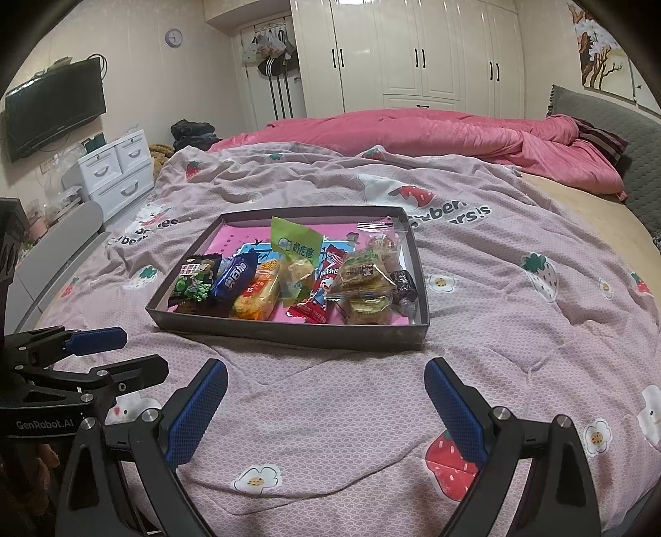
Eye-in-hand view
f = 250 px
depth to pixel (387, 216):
364 mm
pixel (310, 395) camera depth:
193 mm
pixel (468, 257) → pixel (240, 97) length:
3597 mm
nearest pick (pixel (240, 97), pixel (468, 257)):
pixel (468, 257)
